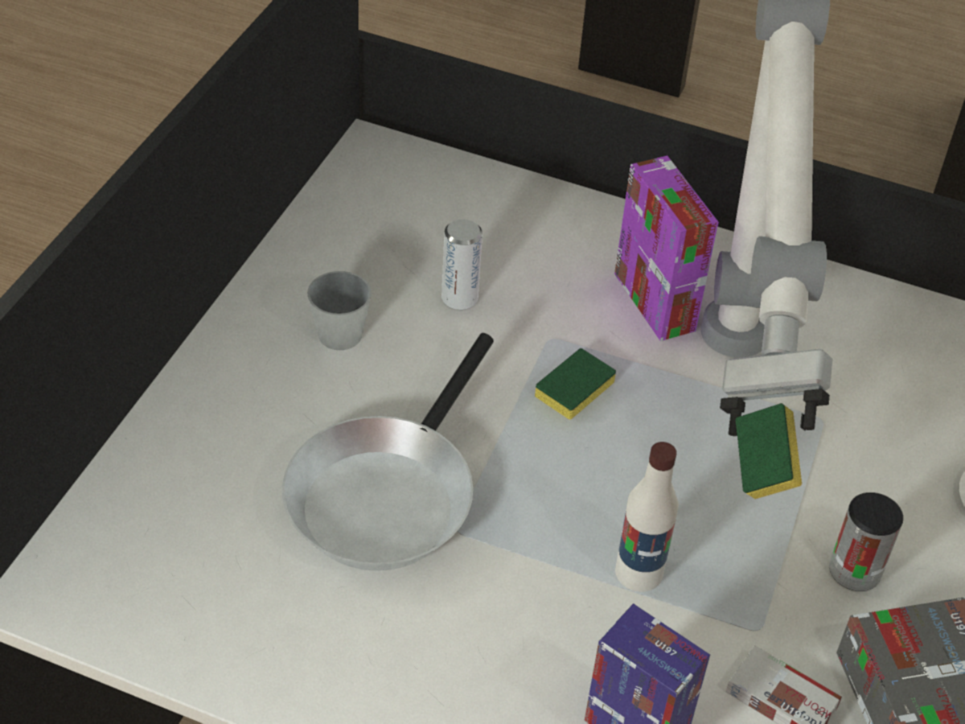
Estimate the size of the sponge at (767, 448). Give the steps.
Actual span ≈ 10.4 cm
Endpoints: (762, 408), (773, 493)
Apparent span = √((773 - 762)² + (493 - 408)²) = 86 px
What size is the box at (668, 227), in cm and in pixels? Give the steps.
Actual span ≈ 23.4 cm
Endpoints: (653, 330), (677, 170)
Apparent span = √((677 - 653)² + (330 - 170)²) = 162 px
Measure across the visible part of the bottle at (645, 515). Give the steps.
Actual span ≈ 5.8 cm
Endpoints: (625, 511), (674, 521)
Apparent span = √((674 - 625)² + (521 - 511)²) = 50 px
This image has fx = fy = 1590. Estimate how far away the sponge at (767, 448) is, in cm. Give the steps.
Distance from the camera = focal length · actual span / apparent span = 1590 · 10.4 / 86 = 192.3 cm
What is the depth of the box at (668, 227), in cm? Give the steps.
Distance from the camera = focal length · actual span / apparent span = 1590 · 23.4 / 162 = 229.7 cm
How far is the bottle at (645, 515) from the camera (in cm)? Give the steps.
Distance from the camera = focal length · actual span / apparent span = 1590 · 5.8 / 50 = 184.4 cm
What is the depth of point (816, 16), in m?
1.986
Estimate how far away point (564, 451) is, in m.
2.115
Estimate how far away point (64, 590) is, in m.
1.925
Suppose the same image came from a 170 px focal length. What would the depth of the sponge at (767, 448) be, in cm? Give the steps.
Distance from the camera = focal length · actual span / apparent span = 170 · 10.4 / 86 = 20.6 cm
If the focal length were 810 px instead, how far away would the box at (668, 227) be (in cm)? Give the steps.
Distance from the camera = focal length · actual span / apparent span = 810 · 23.4 / 162 = 117.0 cm
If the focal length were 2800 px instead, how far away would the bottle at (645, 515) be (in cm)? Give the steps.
Distance from the camera = focal length · actual span / apparent span = 2800 · 5.8 / 50 = 324.8 cm
